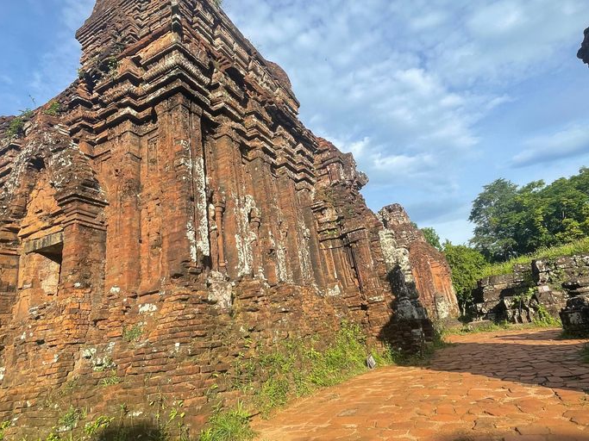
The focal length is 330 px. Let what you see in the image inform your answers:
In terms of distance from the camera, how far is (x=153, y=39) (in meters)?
8.14

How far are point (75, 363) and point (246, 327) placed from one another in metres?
2.90

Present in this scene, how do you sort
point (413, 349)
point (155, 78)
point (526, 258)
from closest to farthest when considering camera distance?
point (155, 78) < point (413, 349) < point (526, 258)

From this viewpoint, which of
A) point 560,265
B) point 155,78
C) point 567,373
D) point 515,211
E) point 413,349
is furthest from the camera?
point 515,211

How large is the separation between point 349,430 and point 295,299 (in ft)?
12.4

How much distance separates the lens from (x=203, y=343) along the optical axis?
5178mm

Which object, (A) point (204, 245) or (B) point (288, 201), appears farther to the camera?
(B) point (288, 201)

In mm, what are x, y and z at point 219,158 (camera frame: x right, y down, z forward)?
(-1818, -1521, 8175)

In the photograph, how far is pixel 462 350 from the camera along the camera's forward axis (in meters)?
8.92

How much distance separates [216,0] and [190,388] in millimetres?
12168

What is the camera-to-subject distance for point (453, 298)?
21521mm

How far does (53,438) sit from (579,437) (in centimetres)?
618

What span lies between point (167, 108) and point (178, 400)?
5576 mm

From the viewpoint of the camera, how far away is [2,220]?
8.32m

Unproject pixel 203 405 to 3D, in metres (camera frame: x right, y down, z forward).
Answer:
(-1.21, 2.46, 4.47)

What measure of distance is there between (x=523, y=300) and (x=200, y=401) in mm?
13469

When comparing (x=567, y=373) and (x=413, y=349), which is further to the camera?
(x=413, y=349)

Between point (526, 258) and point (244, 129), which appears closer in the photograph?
point (244, 129)

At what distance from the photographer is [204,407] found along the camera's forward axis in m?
4.47

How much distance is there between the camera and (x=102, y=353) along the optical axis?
5.57m

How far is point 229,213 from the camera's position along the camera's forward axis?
7.74m

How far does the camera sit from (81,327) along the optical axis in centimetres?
603

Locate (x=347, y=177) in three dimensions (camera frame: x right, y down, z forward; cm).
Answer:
(222, -179, 1376)
